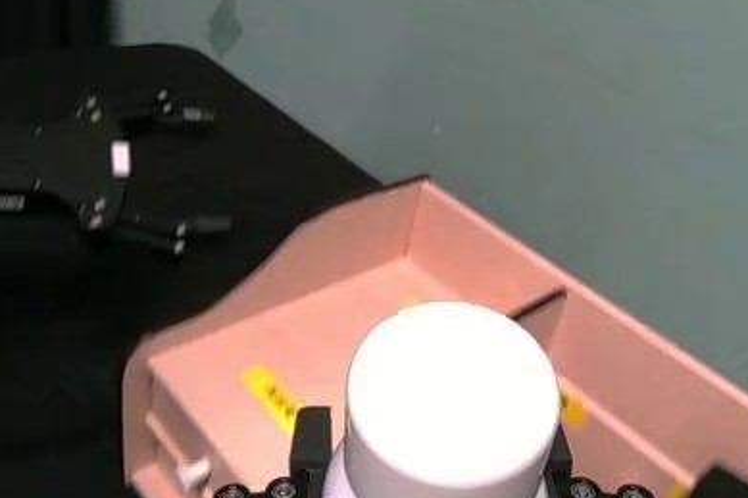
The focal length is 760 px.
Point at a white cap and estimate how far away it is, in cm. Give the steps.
Pixel: (418, 423)
Endpoints: (347, 422), (555, 430)
Apparent size = sqrt((555 - 347)^2 + (430 - 422)^2) = 208 px
Actual size ≈ 3.2 cm
Depth = focal length * actual size / apparent size = 760 * 3.2 / 208 = 11.7 cm
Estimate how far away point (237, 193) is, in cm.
65.4
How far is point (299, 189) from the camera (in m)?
0.68
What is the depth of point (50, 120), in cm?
70.0
